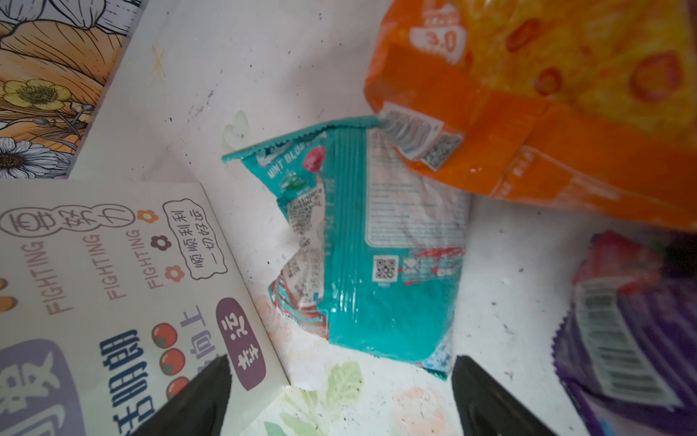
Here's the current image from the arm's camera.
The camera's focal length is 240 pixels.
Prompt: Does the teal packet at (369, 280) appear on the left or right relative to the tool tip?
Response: Right.

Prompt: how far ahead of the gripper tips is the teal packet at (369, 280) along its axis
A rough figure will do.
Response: 0.03 metres.

